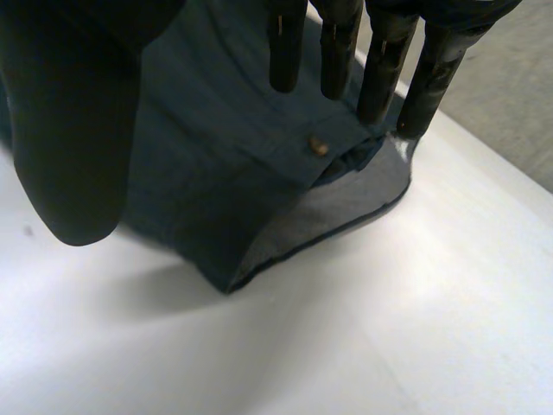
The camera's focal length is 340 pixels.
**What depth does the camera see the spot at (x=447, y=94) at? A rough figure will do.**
About 26 inches.

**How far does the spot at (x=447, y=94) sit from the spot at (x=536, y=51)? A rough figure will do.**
About 6 inches.

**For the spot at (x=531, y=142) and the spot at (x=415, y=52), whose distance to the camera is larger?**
The spot at (x=415, y=52).

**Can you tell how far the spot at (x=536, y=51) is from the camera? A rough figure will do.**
About 21 inches.

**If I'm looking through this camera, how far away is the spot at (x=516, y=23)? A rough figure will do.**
About 22 inches.

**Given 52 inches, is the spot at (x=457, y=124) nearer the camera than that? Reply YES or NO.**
YES.

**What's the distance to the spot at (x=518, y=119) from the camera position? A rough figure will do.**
About 22 inches.

